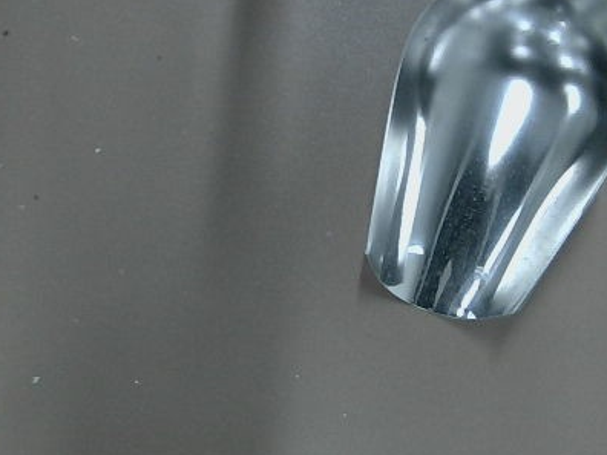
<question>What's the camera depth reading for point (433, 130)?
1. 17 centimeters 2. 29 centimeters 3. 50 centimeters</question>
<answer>2</answer>
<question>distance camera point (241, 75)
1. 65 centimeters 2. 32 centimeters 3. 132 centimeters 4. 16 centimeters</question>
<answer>2</answer>
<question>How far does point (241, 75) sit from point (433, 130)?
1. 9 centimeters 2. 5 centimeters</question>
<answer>1</answer>
